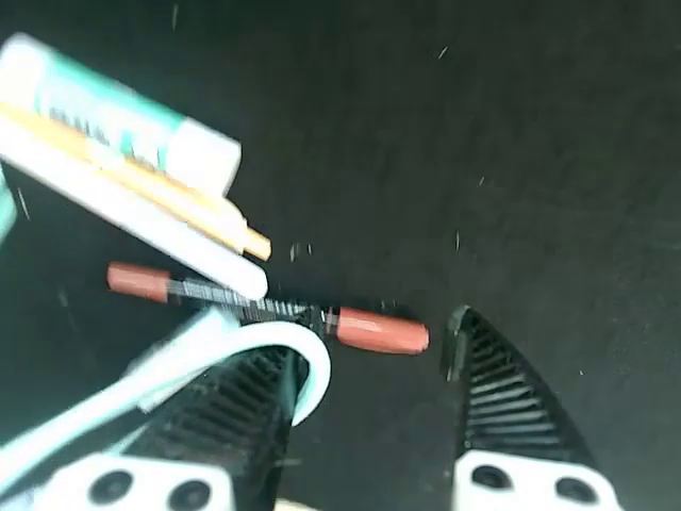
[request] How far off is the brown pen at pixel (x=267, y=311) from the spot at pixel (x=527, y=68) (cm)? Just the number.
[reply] 15.5
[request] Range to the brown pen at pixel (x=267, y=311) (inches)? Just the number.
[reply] 9.1
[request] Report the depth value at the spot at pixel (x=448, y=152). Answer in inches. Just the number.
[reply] 8.0
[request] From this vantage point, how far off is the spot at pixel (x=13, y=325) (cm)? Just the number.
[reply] 23.7
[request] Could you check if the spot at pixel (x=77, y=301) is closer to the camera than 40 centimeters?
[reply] Yes
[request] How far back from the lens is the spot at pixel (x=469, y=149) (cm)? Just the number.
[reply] 20.3
